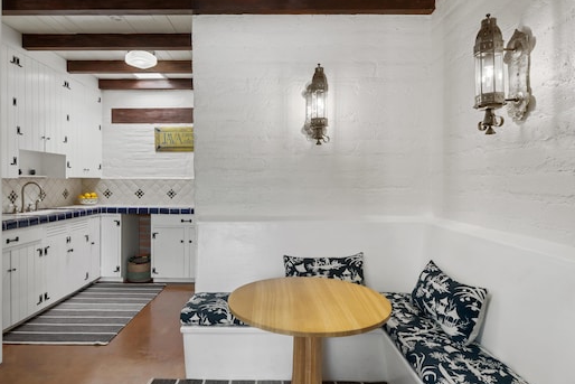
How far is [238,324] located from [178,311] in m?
1.63

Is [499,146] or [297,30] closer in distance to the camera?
[499,146]

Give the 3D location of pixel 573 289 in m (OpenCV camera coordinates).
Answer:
(1.09, 0.37, 1.48)

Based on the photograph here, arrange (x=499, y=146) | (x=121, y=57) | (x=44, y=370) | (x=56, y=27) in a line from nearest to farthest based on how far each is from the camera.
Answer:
(x=499, y=146)
(x=44, y=370)
(x=56, y=27)
(x=121, y=57)

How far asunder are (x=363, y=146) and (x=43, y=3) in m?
2.69

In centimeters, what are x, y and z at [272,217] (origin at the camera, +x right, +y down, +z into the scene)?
(-12, 20, 291)

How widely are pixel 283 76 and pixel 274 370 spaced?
212cm

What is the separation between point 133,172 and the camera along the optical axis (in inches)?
207

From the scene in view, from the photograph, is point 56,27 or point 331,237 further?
point 56,27

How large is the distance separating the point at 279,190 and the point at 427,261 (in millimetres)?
1208

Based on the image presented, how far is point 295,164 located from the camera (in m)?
2.96

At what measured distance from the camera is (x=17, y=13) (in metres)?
2.73

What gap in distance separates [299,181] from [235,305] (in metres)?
1.42

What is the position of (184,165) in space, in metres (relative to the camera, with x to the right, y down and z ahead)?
(-1.49, -0.39, 5.26)

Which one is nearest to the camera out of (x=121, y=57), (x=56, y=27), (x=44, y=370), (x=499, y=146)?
(x=499, y=146)

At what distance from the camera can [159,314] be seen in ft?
11.9

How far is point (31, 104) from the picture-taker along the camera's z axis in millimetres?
3714

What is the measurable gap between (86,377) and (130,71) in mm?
3303

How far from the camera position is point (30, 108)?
370 centimetres

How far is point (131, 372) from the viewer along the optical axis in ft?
8.24

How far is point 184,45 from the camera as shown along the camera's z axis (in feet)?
11.7

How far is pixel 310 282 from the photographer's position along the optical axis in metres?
2.18

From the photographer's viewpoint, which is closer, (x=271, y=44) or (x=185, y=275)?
(x=271, y=44)
